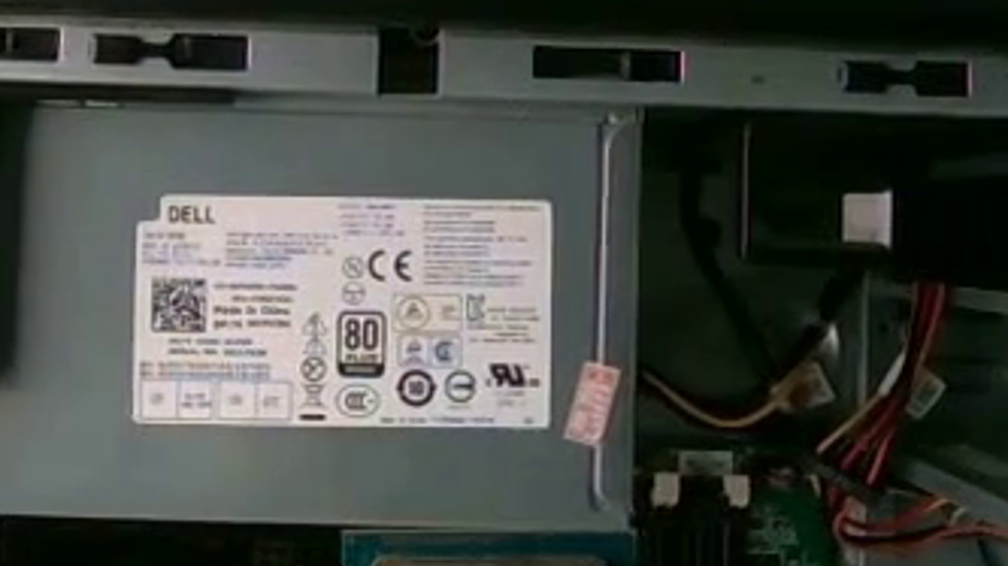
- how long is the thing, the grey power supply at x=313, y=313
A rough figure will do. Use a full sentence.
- The maximum extent of the grey power supply at x=313, y=313 is roughly 11 cm.
